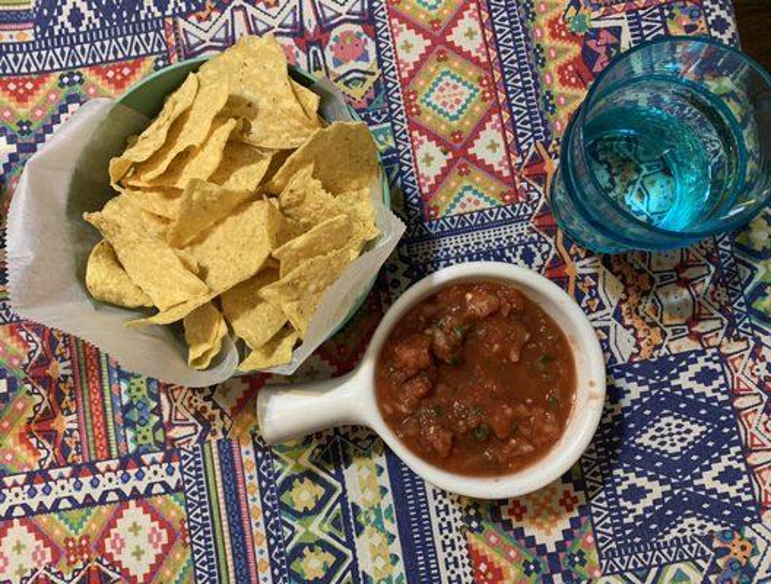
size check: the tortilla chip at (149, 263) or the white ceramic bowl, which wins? white ceramic bowl
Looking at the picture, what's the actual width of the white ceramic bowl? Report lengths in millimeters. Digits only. 136
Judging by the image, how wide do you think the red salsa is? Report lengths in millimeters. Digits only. 120
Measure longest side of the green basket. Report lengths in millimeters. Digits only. 186
